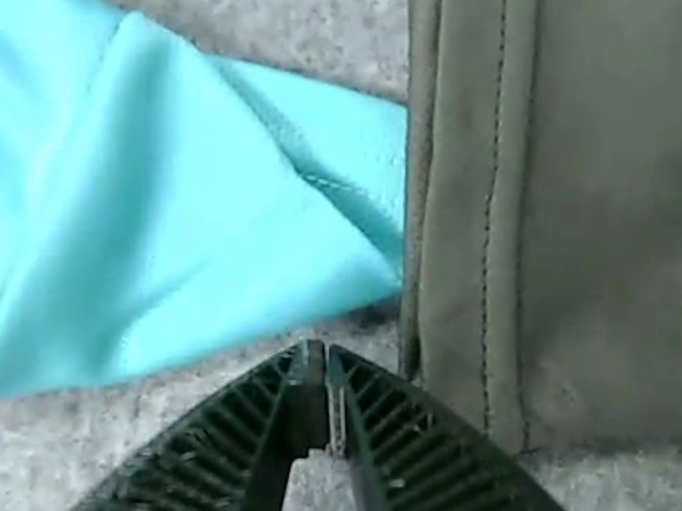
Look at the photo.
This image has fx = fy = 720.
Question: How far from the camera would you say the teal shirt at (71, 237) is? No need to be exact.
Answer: 12 cm.

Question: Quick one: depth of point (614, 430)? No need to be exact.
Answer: 13 cm.

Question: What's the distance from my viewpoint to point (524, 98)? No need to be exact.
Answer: 12 cm.

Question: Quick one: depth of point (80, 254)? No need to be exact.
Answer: 12 cm.

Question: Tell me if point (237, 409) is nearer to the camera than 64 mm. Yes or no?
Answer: No.

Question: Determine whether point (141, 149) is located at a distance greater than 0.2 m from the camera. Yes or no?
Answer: No.

